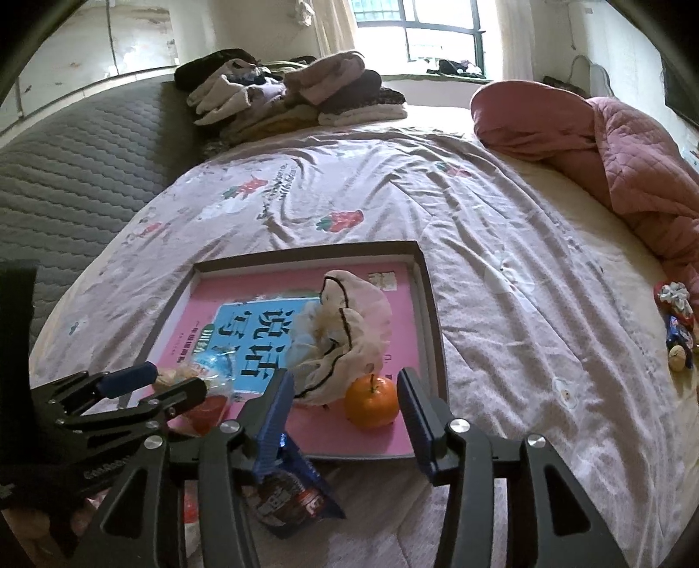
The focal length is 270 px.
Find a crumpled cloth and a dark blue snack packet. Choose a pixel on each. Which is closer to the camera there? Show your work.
Crumpled cloth: pixel (350, 336), depth ≈ 18.5 cm
Dark blue snack packet: pixel (292, 490), depth ≈ 12.3 cm
Comparison: 12.3 < 18.5
Closer: dark blue snack packet
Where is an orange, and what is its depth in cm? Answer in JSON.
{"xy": [372, 401], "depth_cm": 16.9}
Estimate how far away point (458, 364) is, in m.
0.210
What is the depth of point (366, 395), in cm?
17.1
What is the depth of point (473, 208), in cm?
36.4
